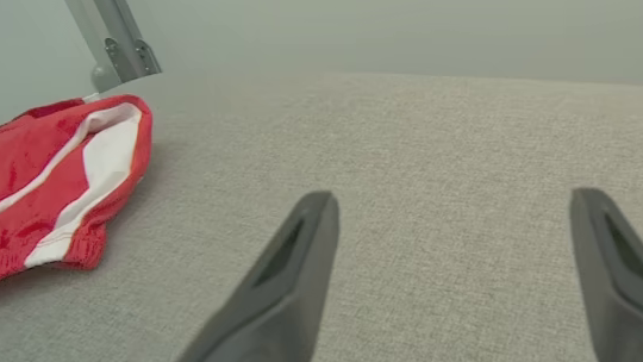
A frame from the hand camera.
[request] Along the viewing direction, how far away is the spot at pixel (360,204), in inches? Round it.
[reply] Roughly 14in.
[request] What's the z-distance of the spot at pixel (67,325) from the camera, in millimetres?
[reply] 361mm, roughly.
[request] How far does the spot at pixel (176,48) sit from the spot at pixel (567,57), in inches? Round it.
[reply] ~29in
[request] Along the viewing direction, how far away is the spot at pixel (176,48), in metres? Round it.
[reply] Around 1.18m.
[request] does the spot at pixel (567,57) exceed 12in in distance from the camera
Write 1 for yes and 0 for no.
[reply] 1
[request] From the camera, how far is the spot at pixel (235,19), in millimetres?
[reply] I'd say 1056mm.
